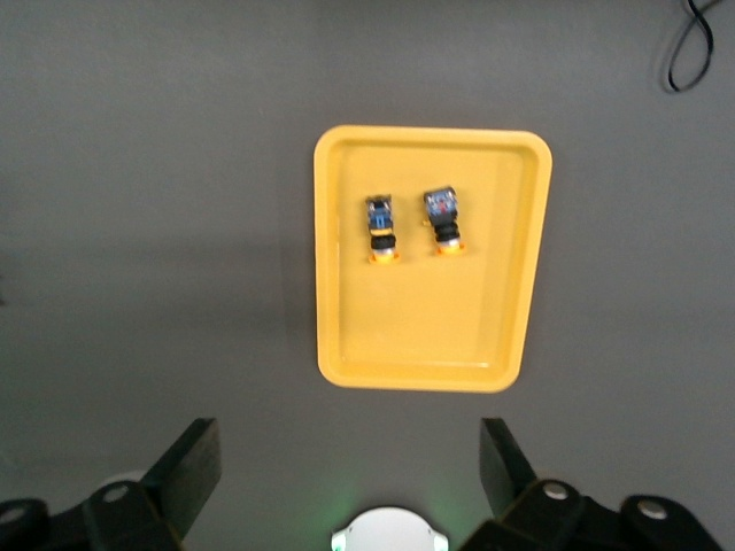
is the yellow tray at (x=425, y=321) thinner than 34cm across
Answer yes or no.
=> yes
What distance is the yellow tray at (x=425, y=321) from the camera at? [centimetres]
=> I'd estimate 59.5cm.
